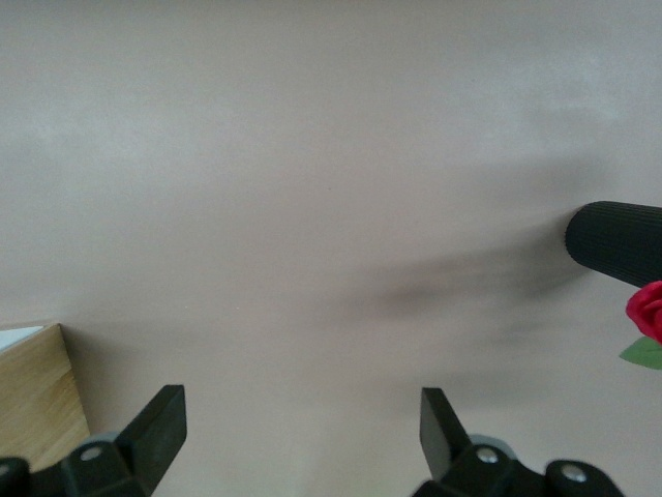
The approach depth from the fingertips to the red flower is about 4.4 inches.
In this image, the red flower sits on the gripper's right.
